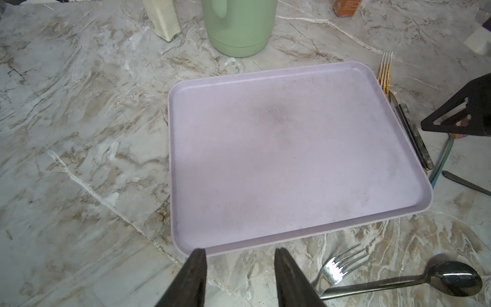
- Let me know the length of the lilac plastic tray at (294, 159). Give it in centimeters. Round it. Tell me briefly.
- Around 39 cm, longest side.
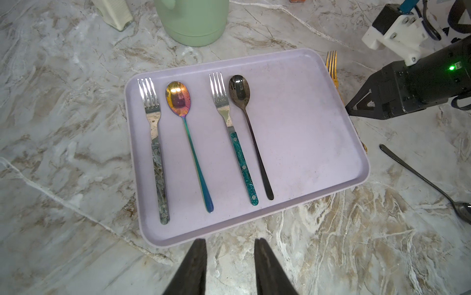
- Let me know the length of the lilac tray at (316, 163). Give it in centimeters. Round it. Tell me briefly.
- Around 39 cm, longest side.
